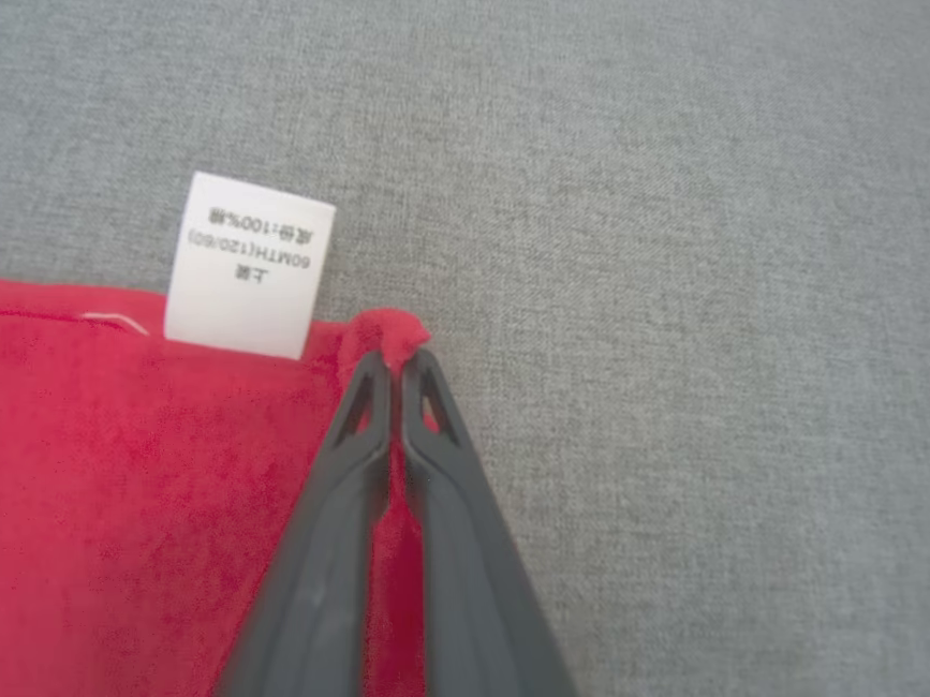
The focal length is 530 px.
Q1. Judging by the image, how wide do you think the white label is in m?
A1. 0.025 metres.

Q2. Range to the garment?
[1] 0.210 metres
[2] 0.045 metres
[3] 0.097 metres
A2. 3

